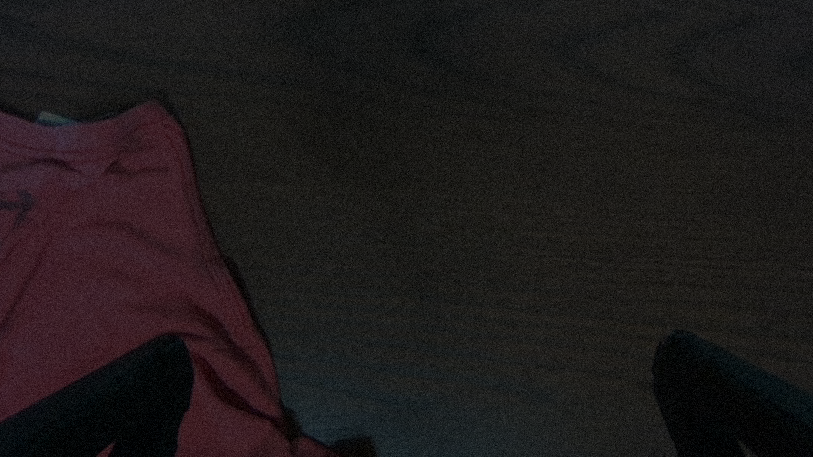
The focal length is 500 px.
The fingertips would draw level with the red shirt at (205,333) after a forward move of 15.5cm.
